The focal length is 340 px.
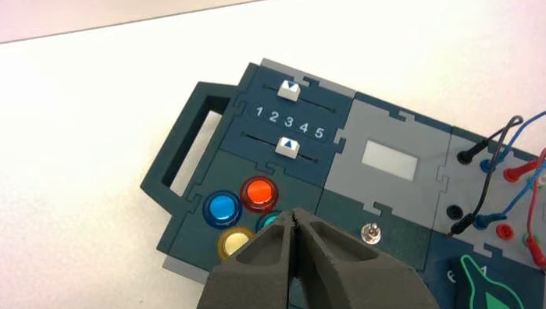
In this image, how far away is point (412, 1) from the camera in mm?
508

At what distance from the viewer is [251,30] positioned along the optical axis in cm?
46.7

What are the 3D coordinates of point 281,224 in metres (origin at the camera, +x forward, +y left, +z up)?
(0.117, -0.003, -0.024)

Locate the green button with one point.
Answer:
[268, 221]

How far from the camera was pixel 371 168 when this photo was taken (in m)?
0.303

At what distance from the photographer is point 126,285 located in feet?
1.077

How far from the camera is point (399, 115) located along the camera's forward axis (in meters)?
0.327

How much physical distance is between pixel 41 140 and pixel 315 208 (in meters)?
0.322

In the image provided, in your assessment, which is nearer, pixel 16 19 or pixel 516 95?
pixel 16 19

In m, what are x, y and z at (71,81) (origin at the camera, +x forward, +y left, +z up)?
(0.416, 0.249, 0.090)

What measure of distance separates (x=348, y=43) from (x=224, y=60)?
0.561ft

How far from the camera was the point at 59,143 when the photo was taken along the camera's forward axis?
38.2cm

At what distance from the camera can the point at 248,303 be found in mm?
70

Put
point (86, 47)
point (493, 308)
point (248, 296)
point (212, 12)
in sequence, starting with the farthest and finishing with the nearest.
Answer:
point (212, 12) > point (86, 47) > point (493, 308) > point (248, 296)

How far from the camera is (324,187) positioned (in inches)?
11.52

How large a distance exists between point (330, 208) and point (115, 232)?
0.224m

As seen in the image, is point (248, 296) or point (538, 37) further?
point (538, 37)

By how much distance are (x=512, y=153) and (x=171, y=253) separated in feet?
1.058
